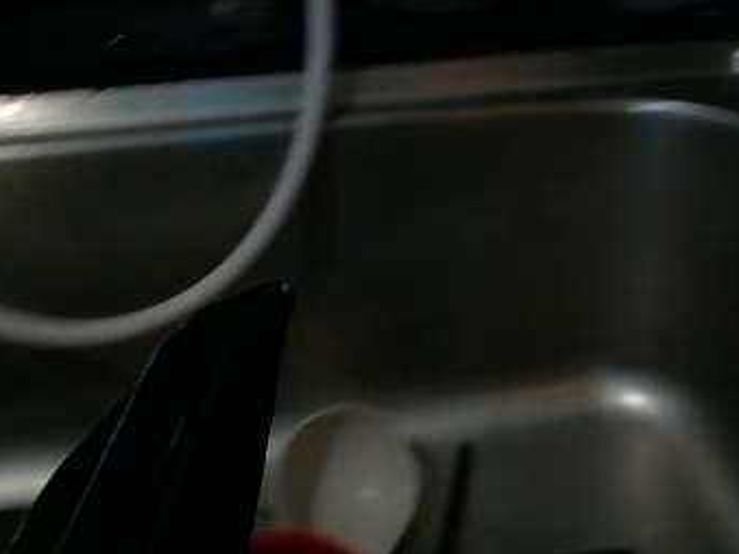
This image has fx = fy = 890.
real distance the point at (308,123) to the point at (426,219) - 7.9 centimetres.
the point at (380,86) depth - 41.9 centimetres.
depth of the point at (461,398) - 49.2 centimetres.
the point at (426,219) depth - 44.3 centimetres.
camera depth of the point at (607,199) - 43.5 centimetres.
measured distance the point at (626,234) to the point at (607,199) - 2.2 centimetres.
